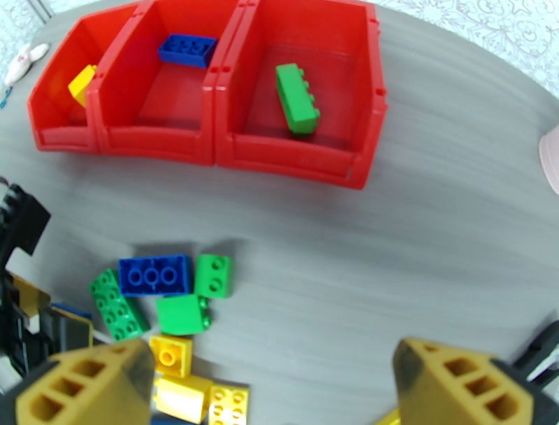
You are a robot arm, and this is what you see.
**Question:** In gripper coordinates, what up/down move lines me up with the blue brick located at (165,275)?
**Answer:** 6.0 cm down.

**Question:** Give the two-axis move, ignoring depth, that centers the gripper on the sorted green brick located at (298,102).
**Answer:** 1.5 cm right / 6.1 cm up.

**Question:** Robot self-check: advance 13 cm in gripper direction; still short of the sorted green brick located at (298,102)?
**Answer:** Yes.

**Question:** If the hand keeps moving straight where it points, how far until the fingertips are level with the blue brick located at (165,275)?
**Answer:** 11.6 cm.

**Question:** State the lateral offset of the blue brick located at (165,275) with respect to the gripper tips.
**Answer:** 9.2 cm left.

